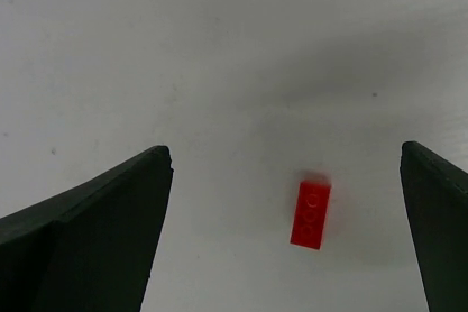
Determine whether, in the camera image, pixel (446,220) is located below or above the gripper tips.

below

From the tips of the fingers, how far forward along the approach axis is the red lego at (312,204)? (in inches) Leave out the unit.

0.9

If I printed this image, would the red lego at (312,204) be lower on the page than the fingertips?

yes

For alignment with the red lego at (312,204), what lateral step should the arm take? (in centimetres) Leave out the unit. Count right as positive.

1.1

